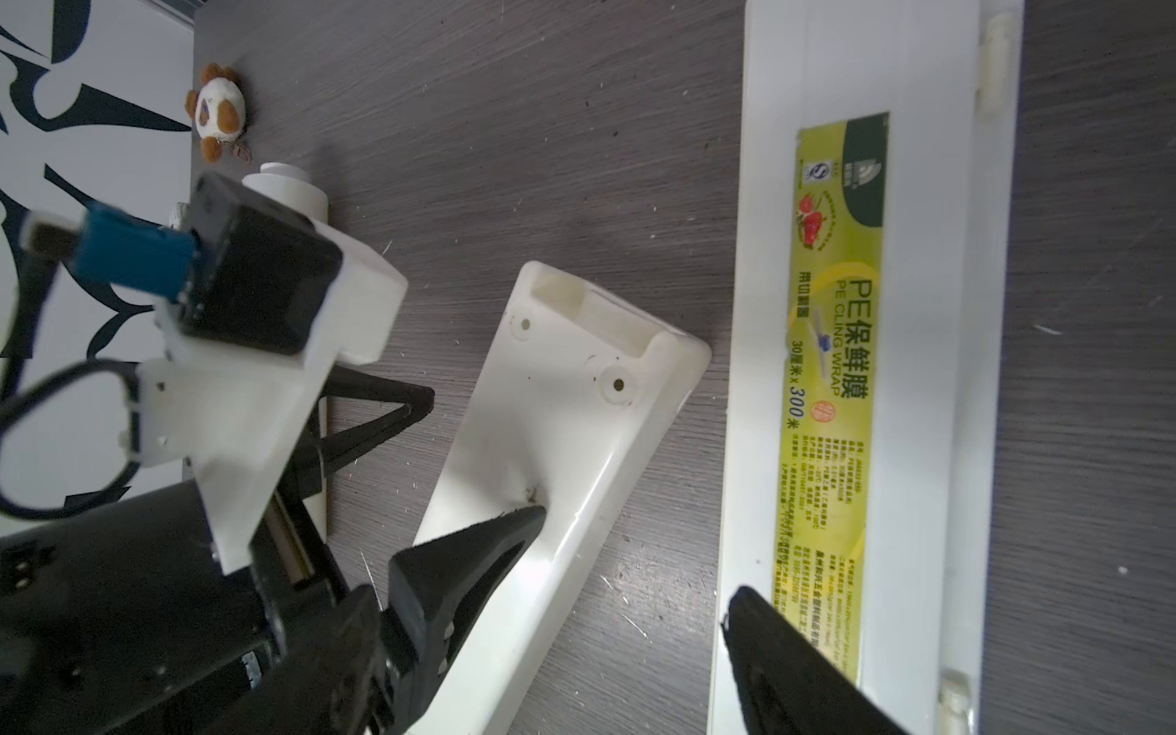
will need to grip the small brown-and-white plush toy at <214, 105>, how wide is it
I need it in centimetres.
About 6.5 centimetres
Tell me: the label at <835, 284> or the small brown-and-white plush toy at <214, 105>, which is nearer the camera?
The label
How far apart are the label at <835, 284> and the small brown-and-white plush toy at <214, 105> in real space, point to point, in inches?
About 25.3 inches
